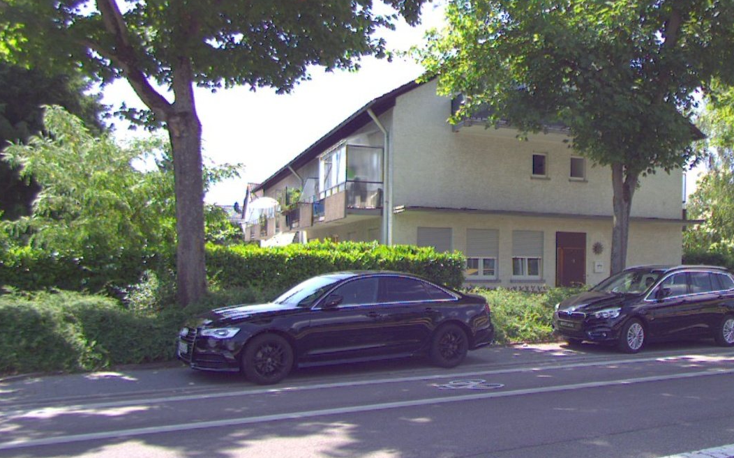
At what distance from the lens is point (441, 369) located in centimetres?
982

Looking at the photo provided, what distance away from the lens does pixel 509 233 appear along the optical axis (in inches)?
947

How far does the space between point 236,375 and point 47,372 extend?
2.62 meters

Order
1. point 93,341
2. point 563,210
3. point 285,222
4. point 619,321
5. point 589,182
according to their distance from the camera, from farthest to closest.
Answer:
point 285,222 > point 589,182 > point 563,210 > point 619,321 > point 93,341

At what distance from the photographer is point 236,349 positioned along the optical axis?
30.2ft

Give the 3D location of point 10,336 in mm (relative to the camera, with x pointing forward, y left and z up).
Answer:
(4357, 2130, -627)

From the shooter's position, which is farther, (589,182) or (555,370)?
(589,182)

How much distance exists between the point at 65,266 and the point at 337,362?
23.1 ft

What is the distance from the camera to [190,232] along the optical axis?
12.2 meters

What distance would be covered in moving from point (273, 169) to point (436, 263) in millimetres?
24536

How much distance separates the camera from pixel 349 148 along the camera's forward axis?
1081 inches

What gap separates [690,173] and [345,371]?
167 feet

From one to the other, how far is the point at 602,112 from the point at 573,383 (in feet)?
27.8

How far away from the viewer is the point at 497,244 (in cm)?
2384

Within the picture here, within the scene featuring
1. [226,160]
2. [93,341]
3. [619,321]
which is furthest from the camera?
[226,160]

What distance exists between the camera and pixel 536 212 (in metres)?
23.6

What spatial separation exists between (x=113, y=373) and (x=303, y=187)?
2278 centimetres

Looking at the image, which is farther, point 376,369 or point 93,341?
point 93,341

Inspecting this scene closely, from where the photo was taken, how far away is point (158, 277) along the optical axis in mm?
12779

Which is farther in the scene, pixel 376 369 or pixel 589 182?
pixel 589 182

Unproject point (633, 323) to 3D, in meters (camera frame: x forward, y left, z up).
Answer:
(12.41, -5.00, -1.69)

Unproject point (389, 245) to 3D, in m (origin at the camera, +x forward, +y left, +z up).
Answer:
(19.35, -0.67, -0.44)

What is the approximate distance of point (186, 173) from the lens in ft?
40.2
